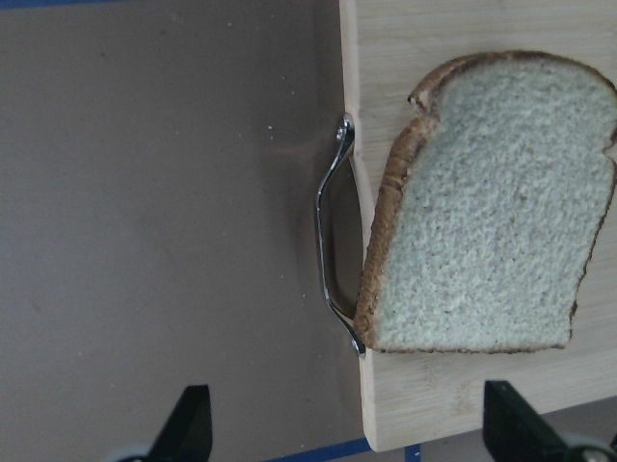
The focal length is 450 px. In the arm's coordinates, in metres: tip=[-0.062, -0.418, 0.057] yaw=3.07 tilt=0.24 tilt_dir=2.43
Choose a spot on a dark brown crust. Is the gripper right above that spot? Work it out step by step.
Dark brown crust: pixel (406, 149)
Spot straight below the gripper: (308, 315)
Offset right in the image ≈ 0.036 m
Offset up in the image ≈ 0.082 m
Image right, in the arm's axes = (cos(yaw), sin(yaw)) = (cos(3.07), sin(3.07)) = (-0.997, 0.072)
Image up, in the arm's axes = (-sin(yaw), cos(yaw)) = (-0.072, -0.997)
Move = offset right × image right + offset up × image up = 0.036 × (-0.997, 0.072) + 0.082 × (-0.072, -0.997) = (-0.042, -0.079) m
Goal = tip + move = (-0.062, -0.418) + (-0.042, -0.079) = (-0.104, -0.497) m
Distance to move = √((-0.042)² + (-0.079)²) = 0.089 m
Lined up (within 0.02 m)? 0.089 ≥ 0.02, so no
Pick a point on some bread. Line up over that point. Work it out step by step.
Bread: pixel (496, 192)
Spot straight below the gripper: (308, 315)
Offset right in the image ≈ 0.077 m
Offset up in the image ≈ 0.063 m
Image right, in the arm's axes = (cos(yaw), sin(yaw)) = (cos(3.07), sin(3.07)) = (-0.997, 0.072)
Image up, in the arm's axes = (-sin(yaw), cos(yaw)) = (-0.072, -0.997)
Move = offset right × image right + offset up × image up = 0.077 × (-0.997, 0.072) + 0.063 × (-0.072, -0.997) = (-0.081, -0.057) m
Goal = tip + move = (-0.062, -0.418) + (-0.081, -0.057) = (-0.143, -0.475) m
Distance to move = √((-0.081)² + (-0.057)²) = 0.099 m
Lined up to begin with (within 0.02 m)? 0.099 ≥ 0.02, so no
